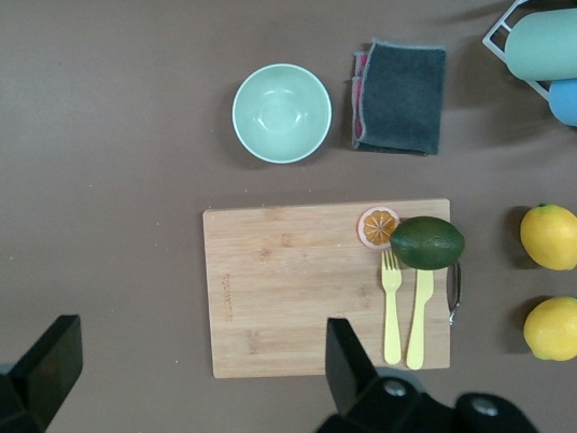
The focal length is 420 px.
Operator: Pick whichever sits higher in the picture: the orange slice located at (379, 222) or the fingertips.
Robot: the orange slice located at (379, 222)
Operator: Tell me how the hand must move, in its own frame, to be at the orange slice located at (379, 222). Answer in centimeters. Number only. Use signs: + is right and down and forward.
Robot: 20.4, 4.6, 38.0
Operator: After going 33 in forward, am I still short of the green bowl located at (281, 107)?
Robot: no
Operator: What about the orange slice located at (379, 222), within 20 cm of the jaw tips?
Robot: no
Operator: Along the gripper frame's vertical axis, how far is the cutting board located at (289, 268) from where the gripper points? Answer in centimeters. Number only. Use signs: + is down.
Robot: 11.0
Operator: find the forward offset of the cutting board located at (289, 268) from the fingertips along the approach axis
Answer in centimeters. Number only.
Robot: 38.7
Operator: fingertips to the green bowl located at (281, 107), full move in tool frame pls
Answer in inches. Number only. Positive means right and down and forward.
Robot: 2.9, -4.1, 15.5
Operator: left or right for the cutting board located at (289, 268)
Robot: right
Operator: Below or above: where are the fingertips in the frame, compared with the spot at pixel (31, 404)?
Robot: above
